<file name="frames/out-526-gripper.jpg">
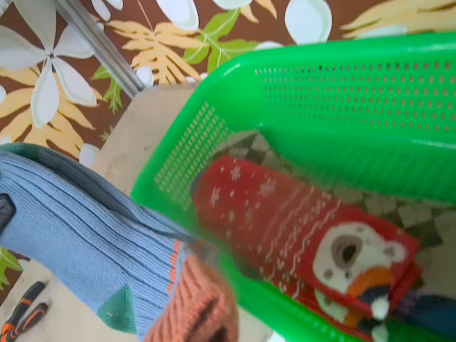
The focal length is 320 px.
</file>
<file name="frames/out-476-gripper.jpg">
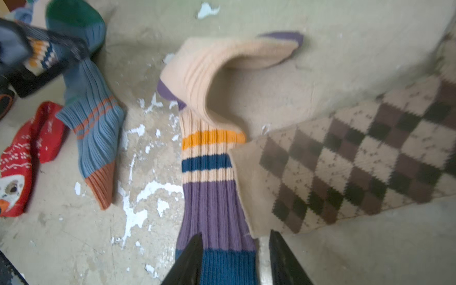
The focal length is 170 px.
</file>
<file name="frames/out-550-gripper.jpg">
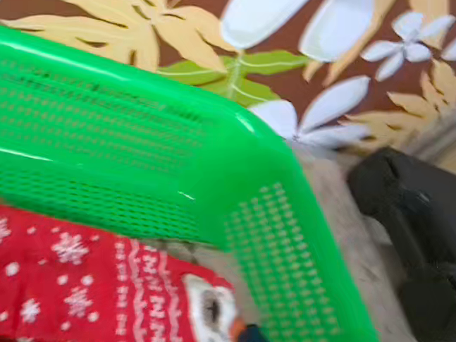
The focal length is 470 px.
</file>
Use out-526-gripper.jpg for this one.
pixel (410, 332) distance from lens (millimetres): 272
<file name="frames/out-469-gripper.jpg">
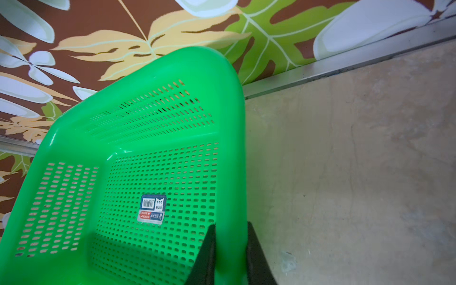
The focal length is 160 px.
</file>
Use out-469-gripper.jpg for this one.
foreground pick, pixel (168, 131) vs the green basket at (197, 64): green basket at (197, 64)
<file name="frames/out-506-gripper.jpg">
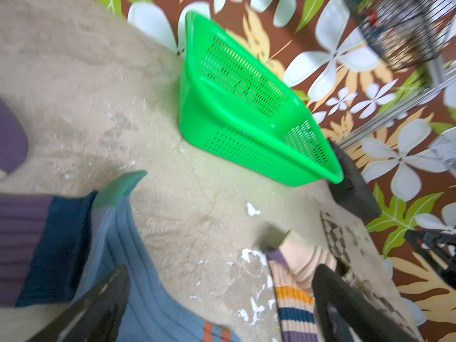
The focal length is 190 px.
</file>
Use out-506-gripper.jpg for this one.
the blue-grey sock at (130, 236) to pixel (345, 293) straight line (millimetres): 166
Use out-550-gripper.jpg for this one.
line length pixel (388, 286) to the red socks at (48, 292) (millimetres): 462
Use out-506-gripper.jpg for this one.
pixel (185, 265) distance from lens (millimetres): 202
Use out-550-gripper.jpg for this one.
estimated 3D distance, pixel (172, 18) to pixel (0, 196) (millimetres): 259
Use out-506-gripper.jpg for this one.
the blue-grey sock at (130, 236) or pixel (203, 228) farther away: pixel (203, 228)
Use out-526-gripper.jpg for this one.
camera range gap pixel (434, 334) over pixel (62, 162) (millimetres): 46
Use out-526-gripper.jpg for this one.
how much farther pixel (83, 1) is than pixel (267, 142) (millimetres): 191
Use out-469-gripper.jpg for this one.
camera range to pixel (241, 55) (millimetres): 218
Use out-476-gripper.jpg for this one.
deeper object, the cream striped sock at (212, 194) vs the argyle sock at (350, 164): cream striped sock
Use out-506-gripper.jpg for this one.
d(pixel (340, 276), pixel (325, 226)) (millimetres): 109
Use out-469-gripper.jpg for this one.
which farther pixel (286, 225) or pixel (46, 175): pixel (46, 175)
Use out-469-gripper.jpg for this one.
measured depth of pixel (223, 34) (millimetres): 193
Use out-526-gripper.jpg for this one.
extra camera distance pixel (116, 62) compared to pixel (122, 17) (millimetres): 109
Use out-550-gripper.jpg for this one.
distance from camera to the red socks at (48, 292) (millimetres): 275
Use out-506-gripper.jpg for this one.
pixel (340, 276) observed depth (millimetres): 368
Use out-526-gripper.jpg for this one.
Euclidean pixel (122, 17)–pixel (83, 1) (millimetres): 99
